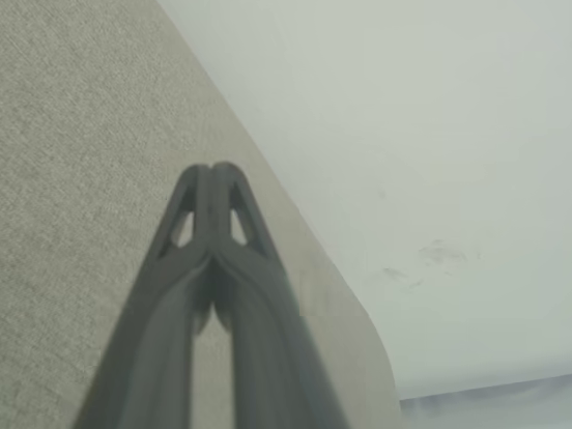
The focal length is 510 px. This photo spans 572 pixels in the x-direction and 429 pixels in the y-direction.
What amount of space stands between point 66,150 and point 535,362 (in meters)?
1.20

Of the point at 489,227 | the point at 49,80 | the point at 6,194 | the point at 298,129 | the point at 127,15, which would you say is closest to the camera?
the point at 6,194

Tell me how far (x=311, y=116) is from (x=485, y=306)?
56.5 cm

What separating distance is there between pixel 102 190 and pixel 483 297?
91.6 cm

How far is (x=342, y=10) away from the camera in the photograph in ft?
1.97

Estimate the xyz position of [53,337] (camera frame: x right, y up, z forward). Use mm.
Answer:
(-92, -48, 200)

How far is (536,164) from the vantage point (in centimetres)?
78.6

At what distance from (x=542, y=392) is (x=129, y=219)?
4.107 feet

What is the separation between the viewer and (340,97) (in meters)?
0.69

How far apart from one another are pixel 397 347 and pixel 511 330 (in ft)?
0.74

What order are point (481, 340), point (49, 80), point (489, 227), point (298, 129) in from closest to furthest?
point (49, 80) < point (298, 129) < point (489, 227) < point (481, 340)

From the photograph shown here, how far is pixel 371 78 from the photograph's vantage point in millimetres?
672

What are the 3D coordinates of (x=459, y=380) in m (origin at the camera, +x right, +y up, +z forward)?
(0.387, -0.370, 1.258)

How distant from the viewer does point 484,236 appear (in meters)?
0.90

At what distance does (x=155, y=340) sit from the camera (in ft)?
0.22

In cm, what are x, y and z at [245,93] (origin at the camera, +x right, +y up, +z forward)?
(-5.7, 16.8, 68.6)

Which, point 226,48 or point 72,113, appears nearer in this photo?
point 72,113

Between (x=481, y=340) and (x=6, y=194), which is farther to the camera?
(x=481, y=340)

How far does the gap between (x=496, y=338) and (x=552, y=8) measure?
724 mm

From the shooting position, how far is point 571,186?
2.686 feet

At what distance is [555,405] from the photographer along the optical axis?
1.21m

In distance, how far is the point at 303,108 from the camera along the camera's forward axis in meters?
0.71

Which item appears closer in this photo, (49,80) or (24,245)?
(24,245)
